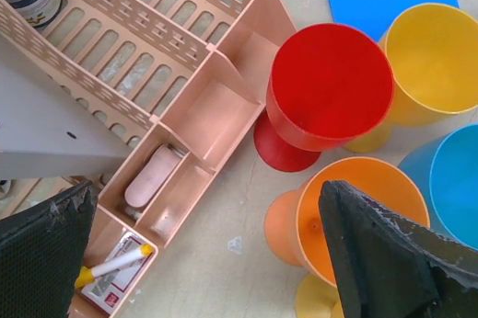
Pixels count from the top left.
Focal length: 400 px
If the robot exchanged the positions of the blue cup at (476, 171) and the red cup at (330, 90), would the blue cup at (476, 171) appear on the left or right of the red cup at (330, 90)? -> left
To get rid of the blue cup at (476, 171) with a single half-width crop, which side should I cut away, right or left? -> right
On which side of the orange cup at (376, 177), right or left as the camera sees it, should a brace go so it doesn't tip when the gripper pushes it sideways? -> right
